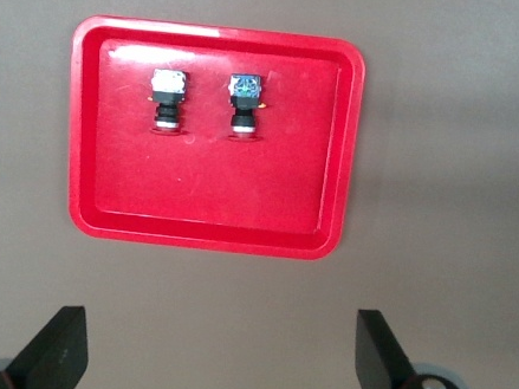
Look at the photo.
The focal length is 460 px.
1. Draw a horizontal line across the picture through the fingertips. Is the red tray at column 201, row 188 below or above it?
Above
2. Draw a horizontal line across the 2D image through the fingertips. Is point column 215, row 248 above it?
Yes
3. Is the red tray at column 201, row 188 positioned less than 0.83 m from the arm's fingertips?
Yes
